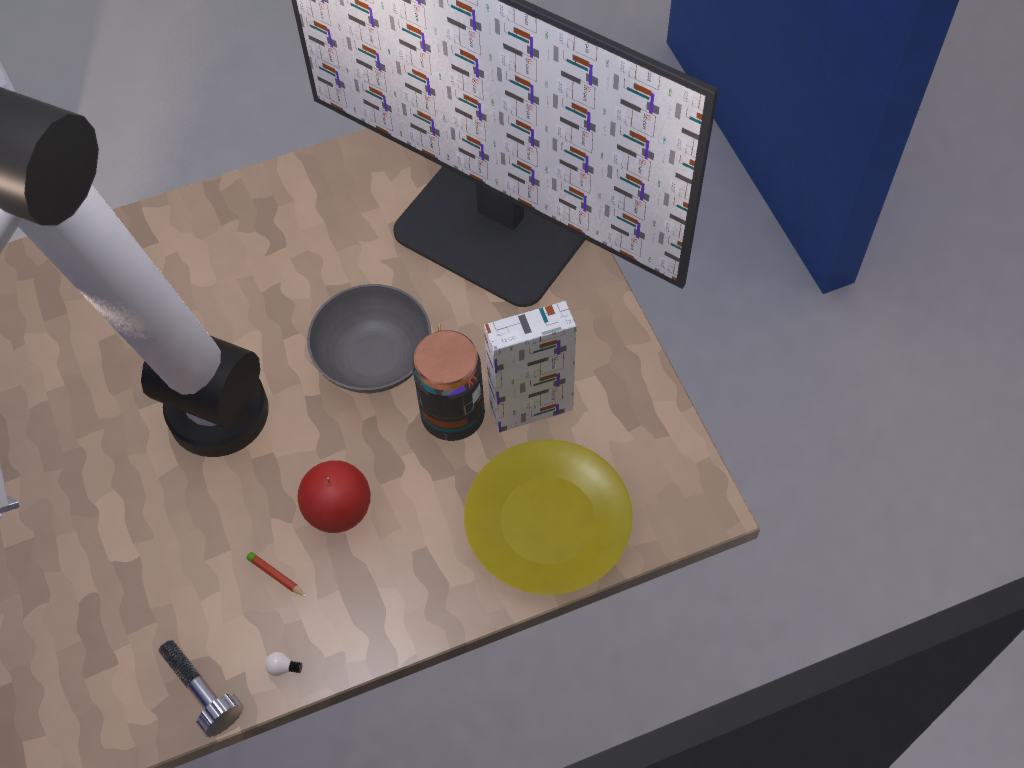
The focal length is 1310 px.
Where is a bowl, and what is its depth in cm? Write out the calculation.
Position in the image: (367, 337)
Endpoints: (343, 388), (390, 286)
Size in the image = sqrt((390 - 343)^2 + (388 - 286)^2) = 112 px
Real size ≈ 13.9 cm
Depth = focal length * real size / size in the image = 1310 * 13.9 / 112 = 162.6 cm
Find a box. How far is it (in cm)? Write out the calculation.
Position in the image: (531, 365)
Endpoints: (488, 379), (574, 354)
Size in the image = sqrt((574 - 488)^2 + (379 - 354)^2) = 90 px
Real size ≈ 9.9 cm
Depth = focal length * real size / size in the image = 1310 * 9.9 / 90 = 144.1 cm
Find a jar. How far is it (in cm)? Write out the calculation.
Position in the image: (449, 385)
Endpoints: (416, 389), (481, 381)
Size in the image = sqrt((481 - 416)^2 + (389 - 381)^2) = 65 px
Real size ≈ 7.3 cm
Depth = focal length * real size / size in the image = 1310 * 7.3 / 65 = 147.1 cm
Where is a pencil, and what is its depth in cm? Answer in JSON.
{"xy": [274, 573], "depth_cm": 145.5}
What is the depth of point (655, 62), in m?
1.266
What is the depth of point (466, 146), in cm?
156.7
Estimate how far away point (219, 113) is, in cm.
294.0
